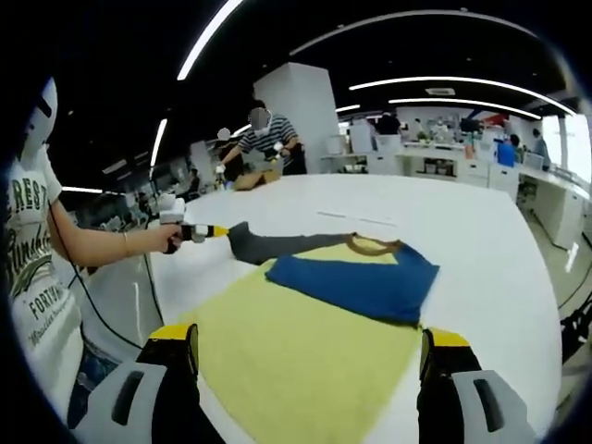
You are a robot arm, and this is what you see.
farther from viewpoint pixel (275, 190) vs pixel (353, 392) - pixel (275, 190)
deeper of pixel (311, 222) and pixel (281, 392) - pixel (311, 222)
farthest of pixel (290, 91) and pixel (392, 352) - pixel (290, 91)
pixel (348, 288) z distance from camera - 31.7 cm
